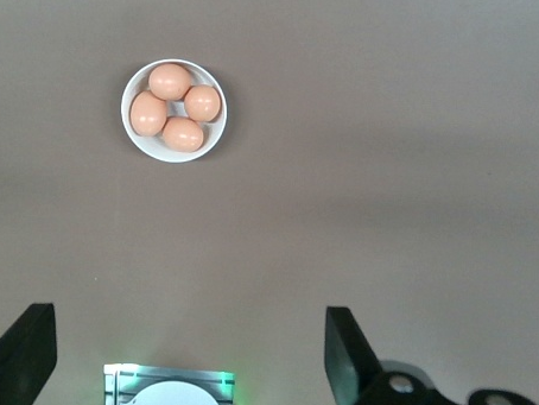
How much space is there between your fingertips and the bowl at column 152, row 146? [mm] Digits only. 391
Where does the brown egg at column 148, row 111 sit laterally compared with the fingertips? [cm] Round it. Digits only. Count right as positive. -7
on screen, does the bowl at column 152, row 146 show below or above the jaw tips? above
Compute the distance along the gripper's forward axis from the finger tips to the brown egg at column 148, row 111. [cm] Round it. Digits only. 37
